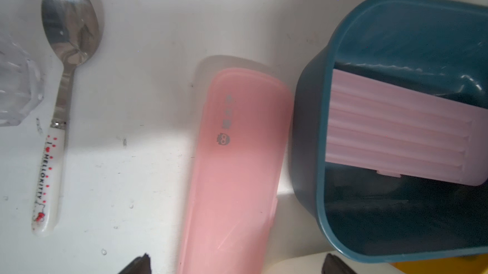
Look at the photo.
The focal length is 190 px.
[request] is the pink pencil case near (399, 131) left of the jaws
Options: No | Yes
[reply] No
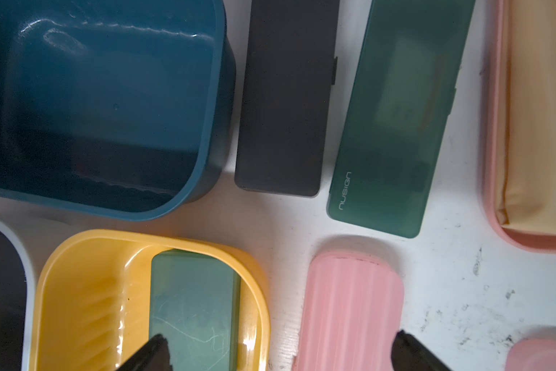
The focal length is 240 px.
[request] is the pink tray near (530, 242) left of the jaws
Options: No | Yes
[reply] No
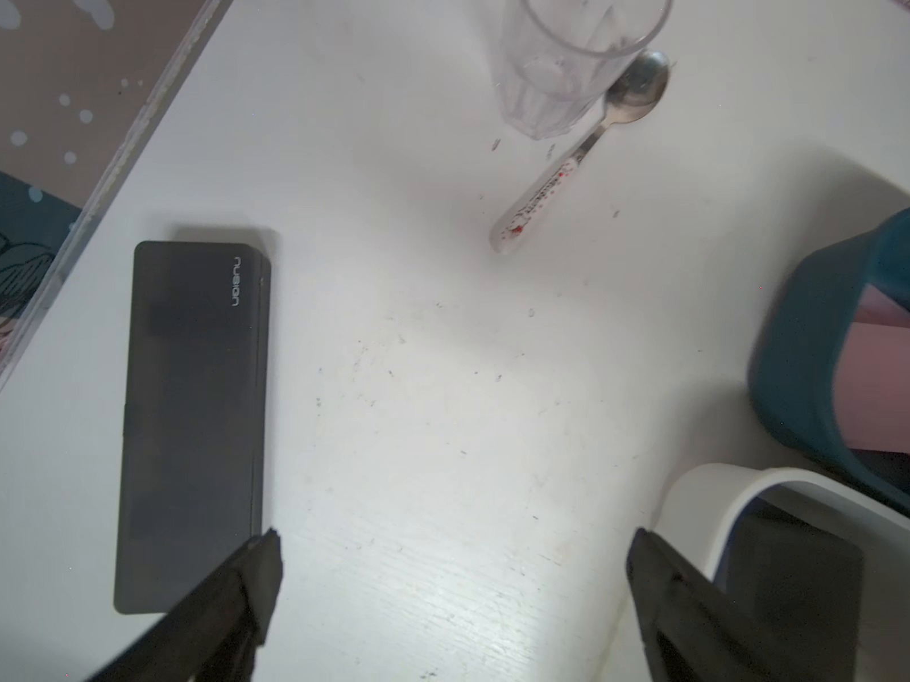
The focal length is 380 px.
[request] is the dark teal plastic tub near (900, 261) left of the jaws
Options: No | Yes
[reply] No
